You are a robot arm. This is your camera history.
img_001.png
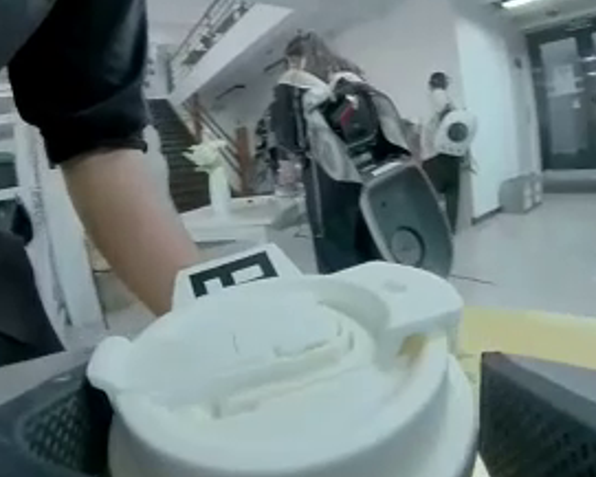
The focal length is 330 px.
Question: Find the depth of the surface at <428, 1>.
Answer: 3.10 meters.

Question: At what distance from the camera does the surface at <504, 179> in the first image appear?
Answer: 4.04 meters.

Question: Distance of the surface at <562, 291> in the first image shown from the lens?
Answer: 1.83 meters.

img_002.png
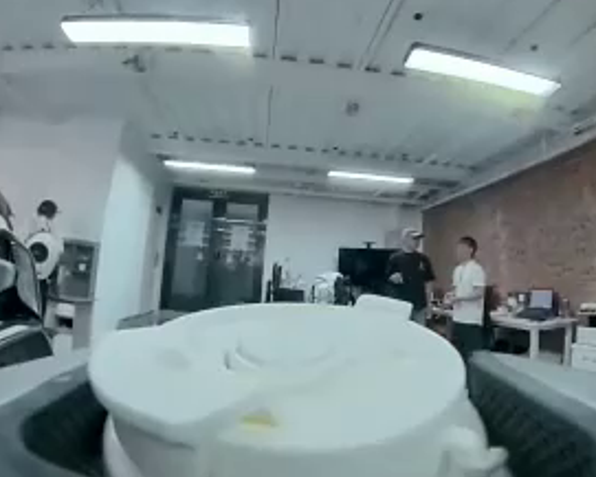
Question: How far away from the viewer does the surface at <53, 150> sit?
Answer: 3.42 meters.

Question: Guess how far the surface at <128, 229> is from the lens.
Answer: 4.25 meters.

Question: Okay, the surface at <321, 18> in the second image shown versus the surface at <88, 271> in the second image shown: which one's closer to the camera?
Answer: The surface at <321, 18> in the second image shown.

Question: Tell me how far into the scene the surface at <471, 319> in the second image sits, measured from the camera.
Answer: 3.09 meters.

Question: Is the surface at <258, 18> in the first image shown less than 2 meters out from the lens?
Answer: No.

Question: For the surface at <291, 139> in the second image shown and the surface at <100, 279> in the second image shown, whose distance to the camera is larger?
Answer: The surface at <291, 139> in the second image shown.

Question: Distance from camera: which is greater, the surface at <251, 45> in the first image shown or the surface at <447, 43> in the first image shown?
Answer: The surface at <251, 45> in the first image shown.

